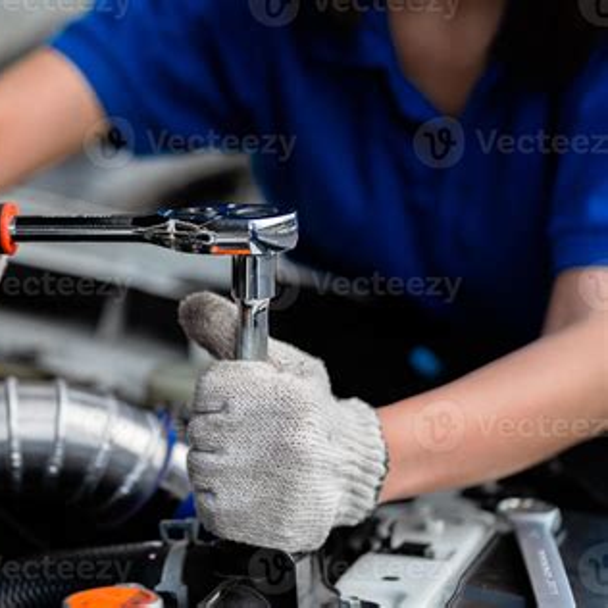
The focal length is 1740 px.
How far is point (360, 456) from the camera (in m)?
0.833
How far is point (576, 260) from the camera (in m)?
0.958
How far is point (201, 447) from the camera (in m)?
0.821
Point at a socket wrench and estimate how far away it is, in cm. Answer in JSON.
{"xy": [158, 229], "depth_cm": 83.4}
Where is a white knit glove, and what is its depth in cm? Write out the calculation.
Pixel: (276, 441)
Endpoints: (189, 297), (329, 530)
Span in the image = sqrt((329 - 189)^2 + (530 - 297)^2) = 272 px
Actual span ≈ 12.7 cm
Distance from the camera = focal length * actual span / span in the image = 1740 * 12.7 / 272 = 81.2 cm
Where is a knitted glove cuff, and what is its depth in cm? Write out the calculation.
Pixel: (358, 460)
Endpoints: (358, 522), (360, 401)
Span in the image = sqrt((360 - 358)^2 + (522 - 401)^2) = 121 px
Actual span ≈ 5.8 cm
Distance from the camera = focal length * actual span / span in the image = 1740 * 5.8 / 121 = 83.4 cm
